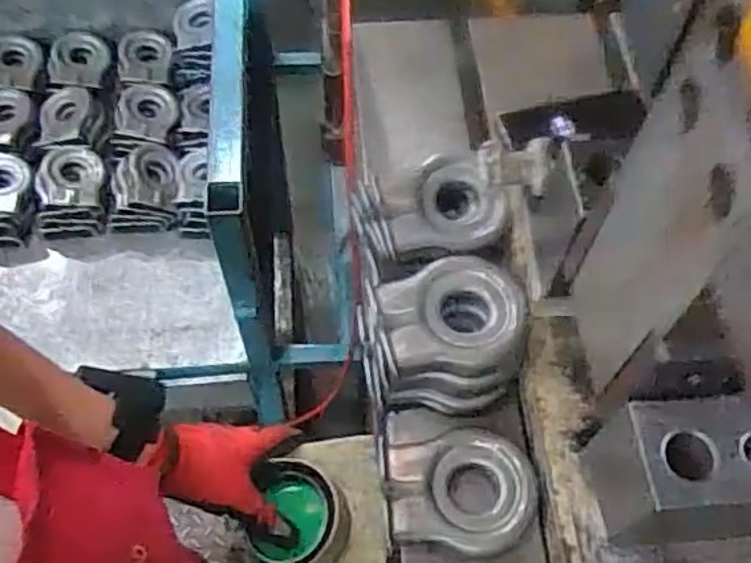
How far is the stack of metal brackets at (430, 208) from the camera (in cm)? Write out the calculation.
Opposite edges: (356, 214), (504, 197)
Actual span ≈ 13.3 cm
Span in pixels = √((504 - 356)² + (214 - 197)²) = 149 px
Focal length ≈ 760 px
Depth = focal length × actual span / span in pixels = 760 × 13.3 / 149 = 67.8 cm
